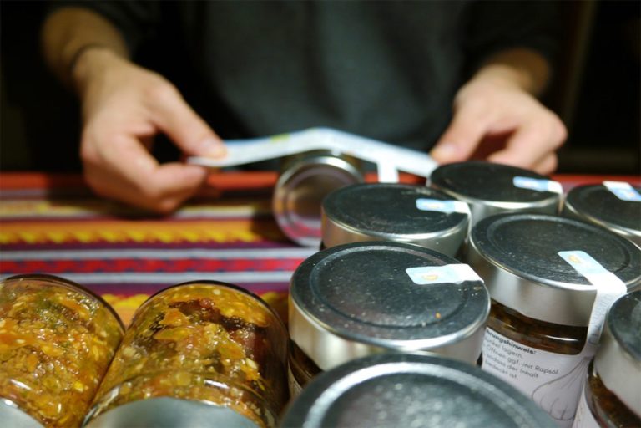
larger of pair the white label strip @ 322,143 and the metal jar lid @ 382,305:
the white label strip
the white label strip @ 322,143 → the metal jar lid @ 382,305 length:
19 cm
larger camera distance the metal jar lid @ 382,305 or the white label strip @ 322,143:
the white label strip
